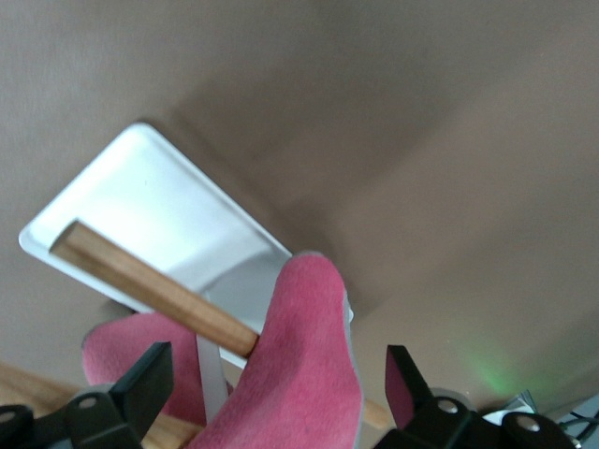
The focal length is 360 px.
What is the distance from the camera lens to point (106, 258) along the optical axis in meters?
0.131

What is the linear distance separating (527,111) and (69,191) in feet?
1.091

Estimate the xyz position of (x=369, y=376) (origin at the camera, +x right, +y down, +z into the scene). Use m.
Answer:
(0.075, 0.166, 0.404)

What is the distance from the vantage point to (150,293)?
0.473 ft

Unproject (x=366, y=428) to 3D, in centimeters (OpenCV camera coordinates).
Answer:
(8.2, 25.7, 46.2)

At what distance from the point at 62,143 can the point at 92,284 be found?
0.324 ft

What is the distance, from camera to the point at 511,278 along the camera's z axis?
1.290ft

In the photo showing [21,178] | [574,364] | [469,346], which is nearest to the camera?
[21,178]

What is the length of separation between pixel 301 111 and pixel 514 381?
518 millimetres

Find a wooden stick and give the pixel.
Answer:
(151, 281)

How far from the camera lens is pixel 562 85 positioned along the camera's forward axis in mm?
283

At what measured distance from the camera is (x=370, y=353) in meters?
0.382

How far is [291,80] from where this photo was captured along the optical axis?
0.220m

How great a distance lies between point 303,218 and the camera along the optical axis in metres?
0.273

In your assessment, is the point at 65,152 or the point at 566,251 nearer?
the point at 65,152

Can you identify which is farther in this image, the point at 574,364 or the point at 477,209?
the point at 574,364

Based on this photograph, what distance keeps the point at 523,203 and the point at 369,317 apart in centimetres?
18.1

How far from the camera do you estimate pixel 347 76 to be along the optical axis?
0.751 feet
